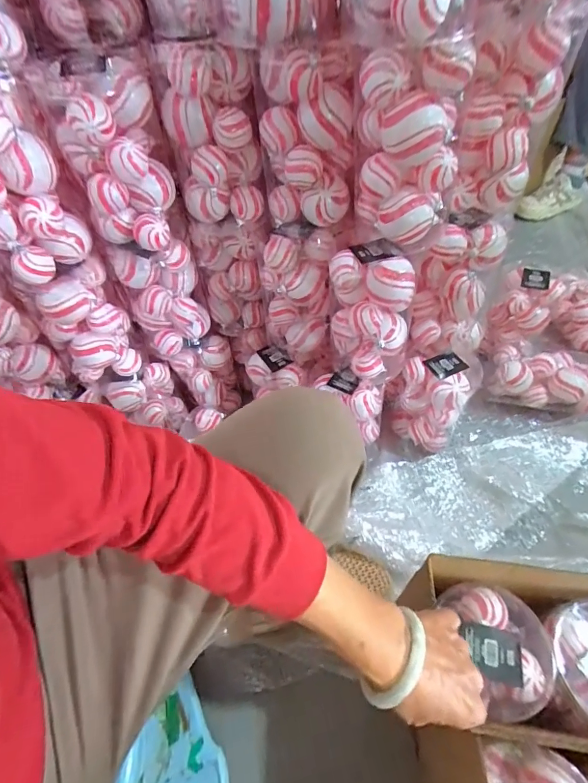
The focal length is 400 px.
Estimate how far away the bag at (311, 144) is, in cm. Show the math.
Edge pixels: (304, 43), (310, 226)
Actual size ≈ 24.0 cm
Apparent size = sqrt((310 - 304)^2 + (226 - 43)^2) = 183 px
Depth = focal length * actual size / apparent size = 400 * 24.0 / 183 = 52.5 cm
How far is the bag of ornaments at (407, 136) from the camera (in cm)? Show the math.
Edge pixels: (440, 40), (405, 254)
Actual size ≈ 25.7 cm
Apparent size = sqrt((440 - 405)^2 + (254 - 40)^2) = 217 px
Depth = focal length * actual size / apparent size = 400 * 25.7 / 217 = 47.4 cm
